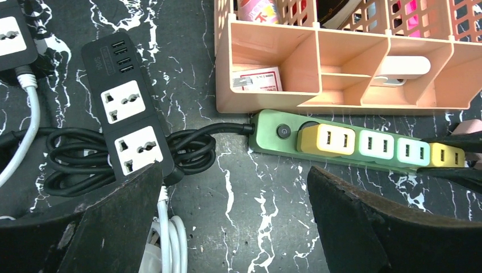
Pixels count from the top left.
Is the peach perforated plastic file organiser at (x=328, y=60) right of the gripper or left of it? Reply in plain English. With the gripper as reference, the peach perforated plastic file organiser sits to the right.
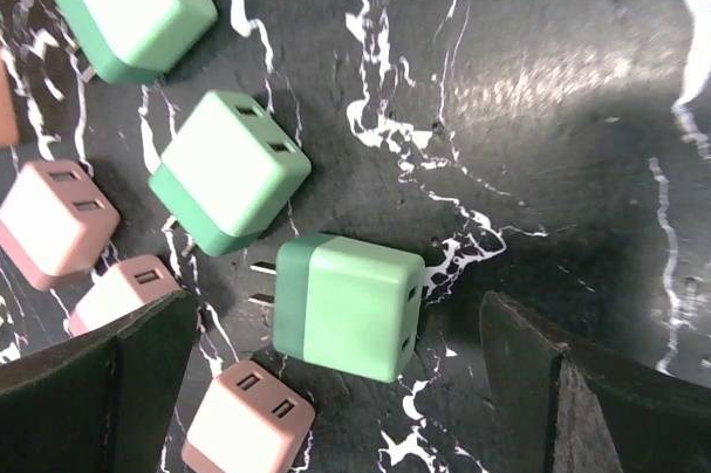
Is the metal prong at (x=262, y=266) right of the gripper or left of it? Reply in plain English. With the gripper as reference, the metal prong at (x=262, y=266) sits to the left.
